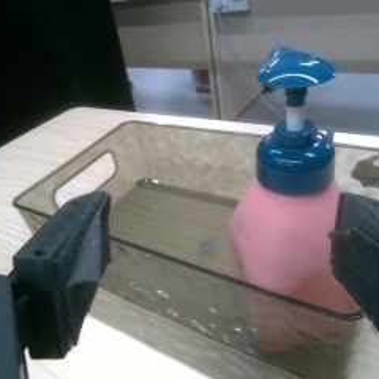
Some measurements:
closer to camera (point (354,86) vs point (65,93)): point (65,93)
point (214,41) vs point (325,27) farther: point (214,41)
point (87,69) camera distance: 1.4 m
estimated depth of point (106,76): 1.4 m
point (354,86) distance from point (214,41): 1.1 m
